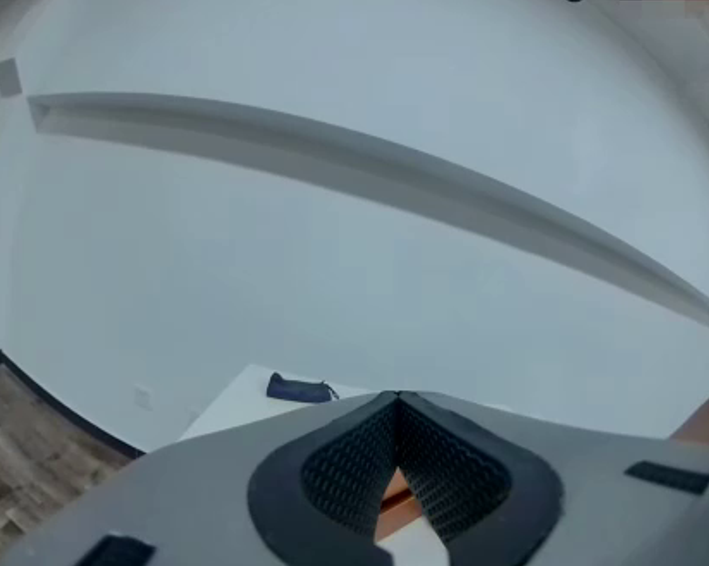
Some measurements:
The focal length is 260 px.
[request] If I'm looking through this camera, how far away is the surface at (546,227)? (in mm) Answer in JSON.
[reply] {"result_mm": 906}
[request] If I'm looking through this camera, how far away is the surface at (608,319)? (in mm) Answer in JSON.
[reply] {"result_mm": 953}
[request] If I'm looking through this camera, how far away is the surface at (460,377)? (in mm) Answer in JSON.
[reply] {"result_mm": 972}
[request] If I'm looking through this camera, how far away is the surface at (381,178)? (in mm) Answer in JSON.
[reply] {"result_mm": 899}
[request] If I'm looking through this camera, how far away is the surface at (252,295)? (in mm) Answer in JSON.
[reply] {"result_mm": 930}
